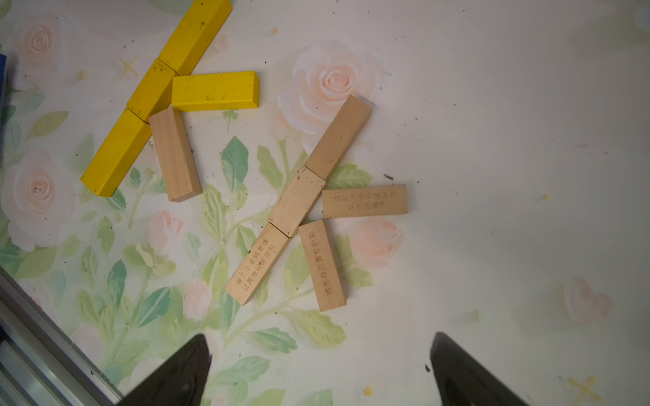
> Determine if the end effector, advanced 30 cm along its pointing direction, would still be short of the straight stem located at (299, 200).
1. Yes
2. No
2.
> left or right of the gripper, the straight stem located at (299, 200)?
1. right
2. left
2.
